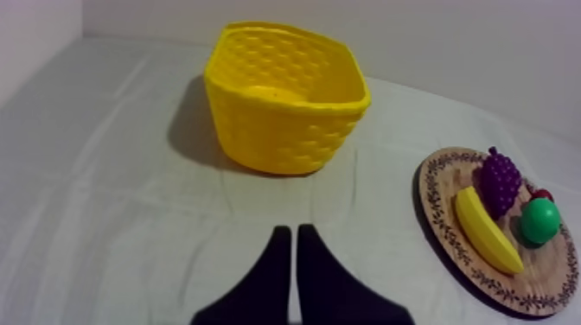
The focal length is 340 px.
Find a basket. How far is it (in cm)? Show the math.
Pixel: (293, 123)
Opposite edges: (204, 77), (355, 122)
Apparent size = √((355 − 204)² + (122 − 77)²) = 158 px
Physical size ≈ 17.0 cm
Distance = focal length × physical size ÷ apparent size = 340 × 17.0 ÷ 158 = 36.6 cm
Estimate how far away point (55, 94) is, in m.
0.433
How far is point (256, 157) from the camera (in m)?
0.384
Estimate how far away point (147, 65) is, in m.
0.545
